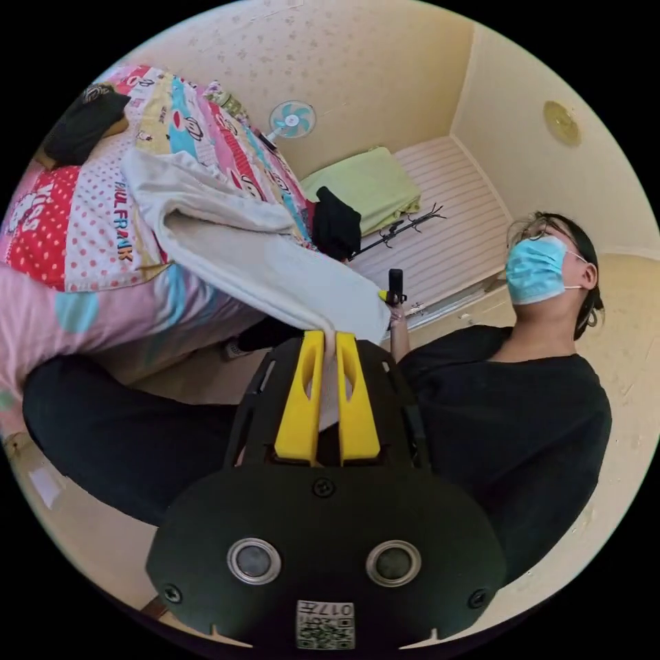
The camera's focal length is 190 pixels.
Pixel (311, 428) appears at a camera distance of 0.07 meters.
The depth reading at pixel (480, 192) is 1.85 meters.
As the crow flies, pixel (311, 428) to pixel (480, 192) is 3.49 meters.
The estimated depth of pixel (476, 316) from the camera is 1.38 meters.
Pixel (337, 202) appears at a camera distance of 0.94 meters.
